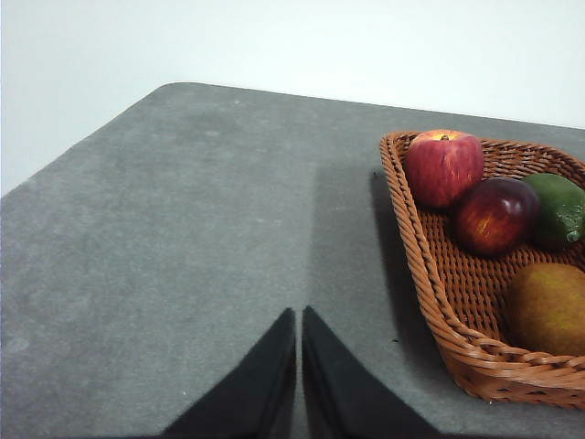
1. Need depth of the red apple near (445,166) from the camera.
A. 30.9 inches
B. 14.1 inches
B. 14.1 inches
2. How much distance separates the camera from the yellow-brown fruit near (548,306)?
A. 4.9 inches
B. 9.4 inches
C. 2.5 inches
B. 9.4 inches
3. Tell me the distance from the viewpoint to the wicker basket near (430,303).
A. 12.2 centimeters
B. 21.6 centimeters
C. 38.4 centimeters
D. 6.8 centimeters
B. 21.6 centimeters
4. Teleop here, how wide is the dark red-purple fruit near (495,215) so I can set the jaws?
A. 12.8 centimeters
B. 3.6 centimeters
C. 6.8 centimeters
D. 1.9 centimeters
C. 6.8 centimeters
